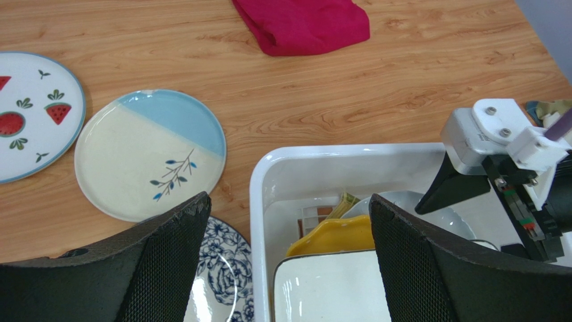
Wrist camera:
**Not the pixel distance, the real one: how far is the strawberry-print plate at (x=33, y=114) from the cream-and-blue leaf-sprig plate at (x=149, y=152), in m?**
0.173 m

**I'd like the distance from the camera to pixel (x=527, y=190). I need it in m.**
0.212 m

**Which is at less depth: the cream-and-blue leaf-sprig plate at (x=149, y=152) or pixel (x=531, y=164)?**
pixel (x=531, y=164)

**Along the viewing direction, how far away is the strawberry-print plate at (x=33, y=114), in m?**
0.417 m

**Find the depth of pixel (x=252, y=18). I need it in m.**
0.520 m

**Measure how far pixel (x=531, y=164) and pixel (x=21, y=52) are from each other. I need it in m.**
0.650 m

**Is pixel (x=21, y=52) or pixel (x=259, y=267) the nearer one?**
pixel (x=259, y=267)

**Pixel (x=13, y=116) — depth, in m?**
0.412 m

